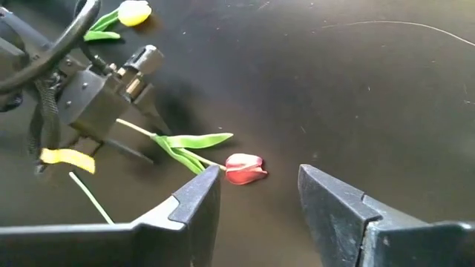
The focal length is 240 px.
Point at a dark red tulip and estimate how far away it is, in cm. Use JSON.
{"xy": [245, 171], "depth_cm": 26.9}
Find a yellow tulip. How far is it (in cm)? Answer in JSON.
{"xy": [136, 15], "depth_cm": 37.0}
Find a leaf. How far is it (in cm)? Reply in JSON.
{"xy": [195, 142], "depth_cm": 30.0}
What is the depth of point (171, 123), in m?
0.336
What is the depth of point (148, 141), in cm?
33.8
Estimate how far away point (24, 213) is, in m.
0.362
